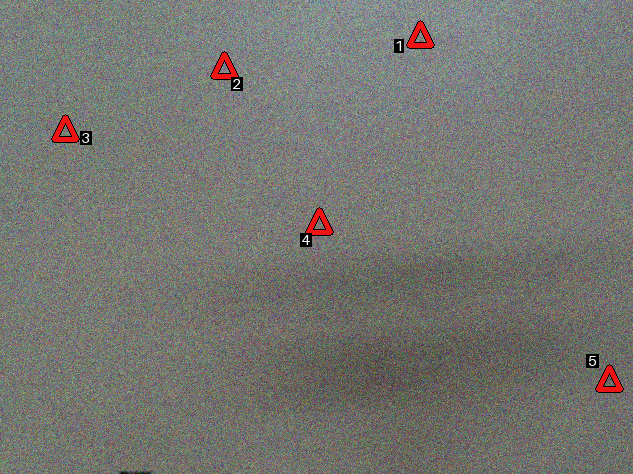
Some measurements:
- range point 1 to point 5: 35cm.
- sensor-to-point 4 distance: 60cm.
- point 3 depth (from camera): 62cm.
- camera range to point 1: 56cm.
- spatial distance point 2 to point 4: 15cm.
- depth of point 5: 59cm.
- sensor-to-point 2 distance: 59cm.
